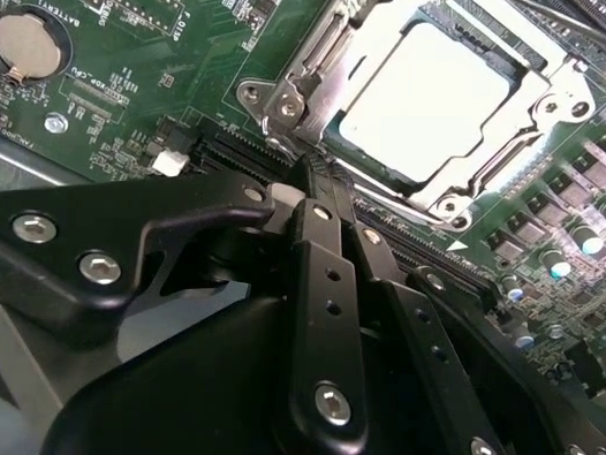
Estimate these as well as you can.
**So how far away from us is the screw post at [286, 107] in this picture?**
14.6 cm

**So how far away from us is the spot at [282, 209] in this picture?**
12.0 cm

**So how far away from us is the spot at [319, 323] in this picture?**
7.8 cm

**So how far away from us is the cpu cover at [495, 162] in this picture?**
15.9 cm

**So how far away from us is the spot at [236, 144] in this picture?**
15.6 cm

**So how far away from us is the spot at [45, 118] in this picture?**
15.3 cm

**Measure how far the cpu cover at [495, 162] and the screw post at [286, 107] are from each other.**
7.5 cm

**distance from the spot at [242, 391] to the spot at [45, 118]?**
13.2 cm

